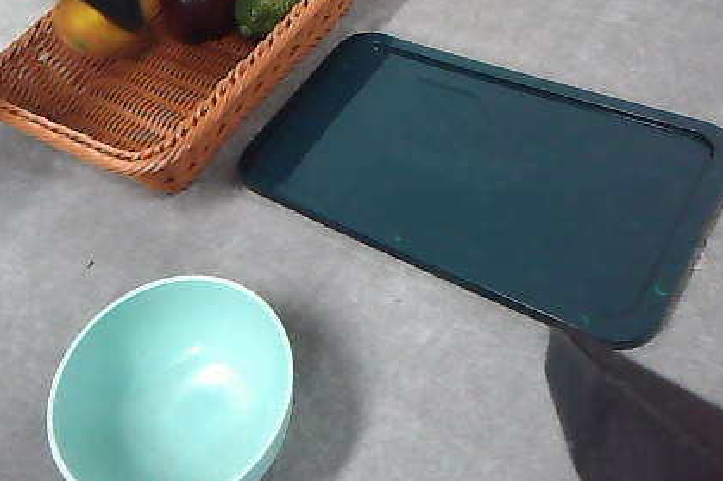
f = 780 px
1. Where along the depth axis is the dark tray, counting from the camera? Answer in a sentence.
From where the picture was taken, the dark tray is about 44.7 centimeters away.
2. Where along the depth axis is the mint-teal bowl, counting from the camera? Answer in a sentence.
From where the picture was taken, the mint-teal bowl is about 41.6 centimeters away.
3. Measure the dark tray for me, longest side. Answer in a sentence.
A ruler laid along the dark tray would read about 26.5 centimeters.
